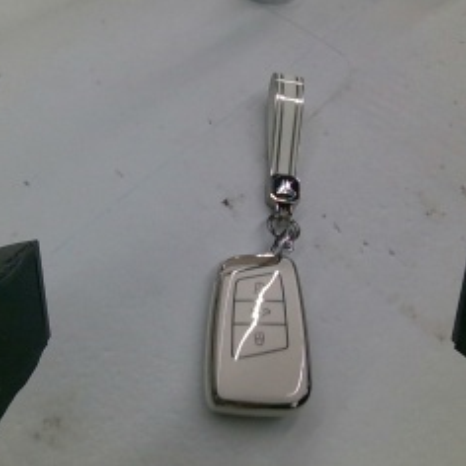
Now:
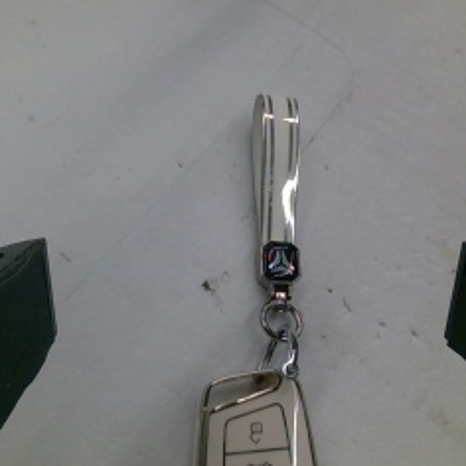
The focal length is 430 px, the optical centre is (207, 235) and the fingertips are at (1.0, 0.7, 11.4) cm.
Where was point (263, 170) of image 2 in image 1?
[274, 124]
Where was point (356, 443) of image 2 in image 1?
[339, 321]
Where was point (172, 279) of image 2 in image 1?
[200, 196]
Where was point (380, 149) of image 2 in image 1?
[370, 124]
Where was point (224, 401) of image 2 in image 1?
[235, 270]
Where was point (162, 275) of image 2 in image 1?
[193, 192]
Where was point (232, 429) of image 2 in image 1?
[241, 285]
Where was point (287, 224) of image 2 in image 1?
[291, 164]
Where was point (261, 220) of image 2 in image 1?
[271, 163]
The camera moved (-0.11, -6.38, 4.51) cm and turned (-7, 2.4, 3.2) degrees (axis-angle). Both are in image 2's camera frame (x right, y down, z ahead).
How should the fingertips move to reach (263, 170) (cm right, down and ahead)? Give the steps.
In image 1: (274, 124)
Lens distortion: small
With the camera's turn undone = (274, 124) rotated by (7, -2.4, -3.2) degrees = (250, 63)
Parallax in y = 63 − 170 = -107 px
Pixels from centre = 63 − 235 = -172 px
Depth = (focal length × move down − pixels from centre × move ahead) ÷ parallax = (430 × (-6.38) − (-172) × 4.51) ÷ (-107) = (-2743.4 − (-775.72)) ÷ (-107) = -1967.68 ÷ (-107) = 18.4 cm
Right of the camera = (x − centre x) × depth ÷ focal length = (263 − 207) × 18.4 ÷ 430 = 2.4 cm
Down from the camera = (y − centre y) × depth ÷ focal length = (170 − 235) × 18.4 ÷ 430 = -2.8 cm
From the fingertips = (right, down, depth) − fingertips = (2.4, -2.8, 18.4) − (1.0, 0.7, 11.4) = (1.4, -3.5, 7.0) cm
Between the fingers? no
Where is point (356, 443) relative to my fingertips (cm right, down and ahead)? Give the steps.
In image 1: (339, 321)
Lens distortion: small
With the camera's turn undone = (339, 321) rotated by (7, -2.4, -3.2) degrees = (321, 260)
Parallax in y = 260 − 443 = -183 px
Pixels from centre = 260 − 235 = 25 px
Depth = (focal length × move down − pixels from centre × move ahead) ÷ parallax = (430 × (-6.38) − 25 × 4.51) ÷ (-183) = (-2743.4 − 112.75) ÷ (-183) = -2856.15 ÷ (-183) = 15.6 cm
Right of the camera = (x − centre x) × depth ÷ focal length = (356 − 207) × 15.6 ÷ 430 = 5.4 cm
Down from the camera = (y − centre y) × depth ÷ focal length = (443 − 235) × 15.6 ÷ 430 = 7.5 cm
From the fingertips = (right, down, depth) − fingertips = (5.4, 7.5, 15.6) − (1.0, 0.7, 11.4) = (4.4, 6.8, 4.2) cm
Between the fingers? no
